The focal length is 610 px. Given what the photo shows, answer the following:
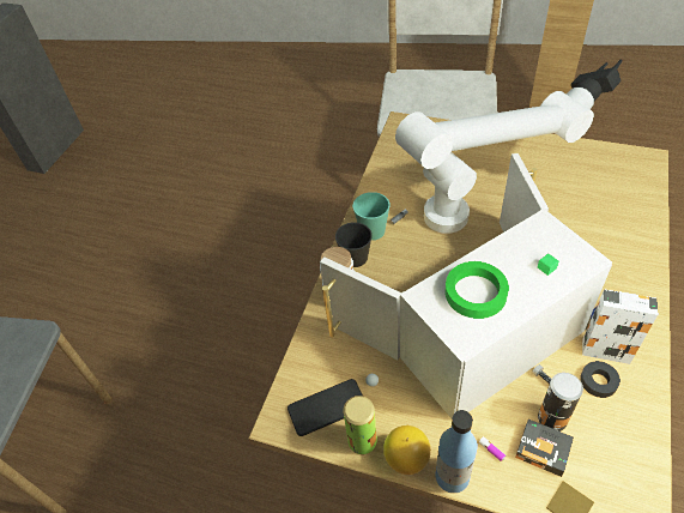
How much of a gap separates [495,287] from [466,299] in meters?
0.058

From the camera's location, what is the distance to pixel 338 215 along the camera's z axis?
263.8 cm

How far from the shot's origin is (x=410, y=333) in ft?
3.719

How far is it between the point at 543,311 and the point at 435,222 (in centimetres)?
44.6

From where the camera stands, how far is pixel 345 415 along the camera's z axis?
1.039 m

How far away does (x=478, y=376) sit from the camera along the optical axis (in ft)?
3.512

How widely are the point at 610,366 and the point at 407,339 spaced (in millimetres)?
395

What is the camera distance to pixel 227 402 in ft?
6.940

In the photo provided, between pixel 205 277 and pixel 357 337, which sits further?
pixel 205 277

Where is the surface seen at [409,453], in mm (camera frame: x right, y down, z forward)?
(114, 335, 1051)

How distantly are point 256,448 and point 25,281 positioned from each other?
49.83 inches

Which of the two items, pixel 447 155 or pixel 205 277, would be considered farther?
pixel 205 277

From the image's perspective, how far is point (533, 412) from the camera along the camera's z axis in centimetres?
115.6

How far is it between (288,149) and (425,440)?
6.832ft

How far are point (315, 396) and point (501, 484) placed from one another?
1.224 ft

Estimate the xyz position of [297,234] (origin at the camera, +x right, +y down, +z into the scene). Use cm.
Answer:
(-18.6, -9.3, 258.4)

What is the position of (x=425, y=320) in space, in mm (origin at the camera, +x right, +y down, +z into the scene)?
(142, 109, 1045)

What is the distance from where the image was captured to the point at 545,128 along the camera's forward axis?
1323 mm

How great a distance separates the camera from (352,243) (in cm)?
143.0

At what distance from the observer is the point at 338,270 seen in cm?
112.9
